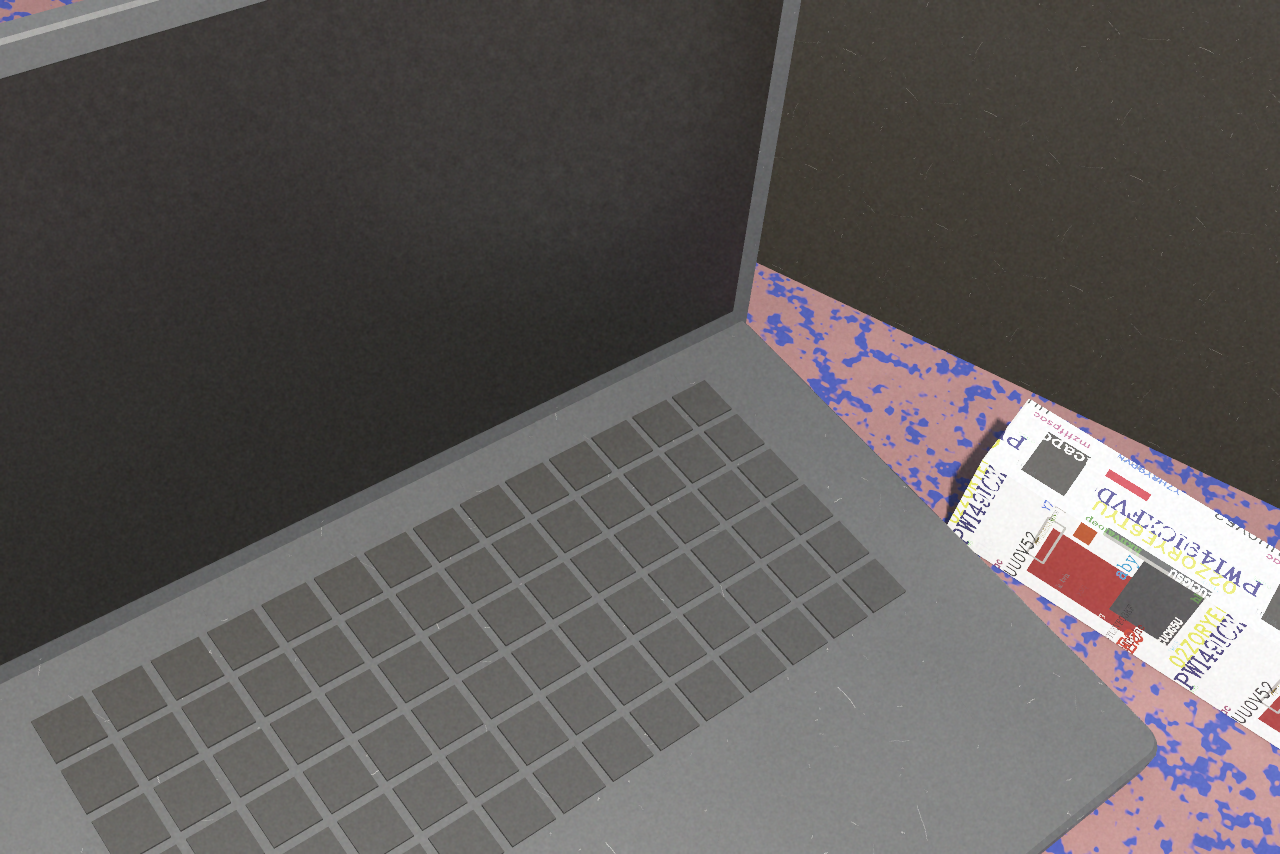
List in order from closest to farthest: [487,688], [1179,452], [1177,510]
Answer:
[487,688] → [1177,510] → [1179,452]

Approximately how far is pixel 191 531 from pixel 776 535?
19.8 cm

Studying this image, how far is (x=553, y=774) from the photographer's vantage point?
48.4 centimetres

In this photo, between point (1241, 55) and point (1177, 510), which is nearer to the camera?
point (1177, 510)

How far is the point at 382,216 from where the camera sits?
459mm

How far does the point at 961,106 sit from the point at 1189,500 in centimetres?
38.1

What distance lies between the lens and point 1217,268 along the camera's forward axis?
87.3 cm

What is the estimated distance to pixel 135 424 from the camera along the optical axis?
0.445 meters

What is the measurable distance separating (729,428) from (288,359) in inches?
7.07

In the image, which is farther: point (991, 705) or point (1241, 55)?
point (1241, 55)

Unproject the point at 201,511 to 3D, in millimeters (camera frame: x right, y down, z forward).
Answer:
(-134, 26, 484)

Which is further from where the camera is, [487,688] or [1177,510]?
[1177,510]

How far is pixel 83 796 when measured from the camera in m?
0.454

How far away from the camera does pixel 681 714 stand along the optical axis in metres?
0.504

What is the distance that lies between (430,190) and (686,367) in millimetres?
163

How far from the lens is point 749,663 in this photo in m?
0.521

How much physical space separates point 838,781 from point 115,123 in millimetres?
289

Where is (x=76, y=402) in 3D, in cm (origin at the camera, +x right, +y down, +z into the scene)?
(-15.1, -0.7, 42.6)

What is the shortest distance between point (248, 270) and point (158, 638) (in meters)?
0.128

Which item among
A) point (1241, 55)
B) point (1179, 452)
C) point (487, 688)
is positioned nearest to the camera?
point (487, 688)

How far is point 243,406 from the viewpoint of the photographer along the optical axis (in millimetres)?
469

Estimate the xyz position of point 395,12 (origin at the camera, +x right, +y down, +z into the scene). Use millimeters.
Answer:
(-64, -109, 418)

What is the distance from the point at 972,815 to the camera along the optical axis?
500 millimetres
